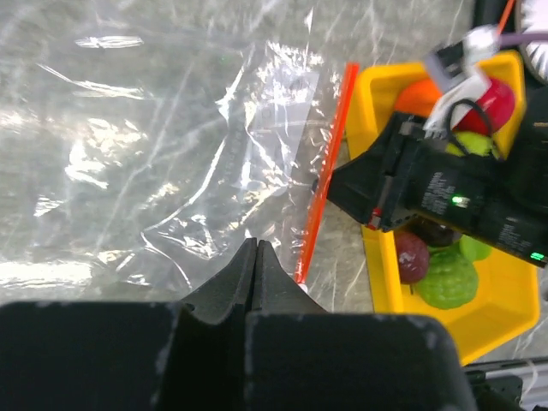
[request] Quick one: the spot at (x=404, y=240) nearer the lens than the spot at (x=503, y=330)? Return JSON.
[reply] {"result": true}
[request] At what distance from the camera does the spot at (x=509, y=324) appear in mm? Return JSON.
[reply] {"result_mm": 472}
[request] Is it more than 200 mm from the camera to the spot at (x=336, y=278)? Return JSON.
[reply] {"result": true}
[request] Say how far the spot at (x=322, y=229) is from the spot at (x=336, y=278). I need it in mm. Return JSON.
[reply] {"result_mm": 66}
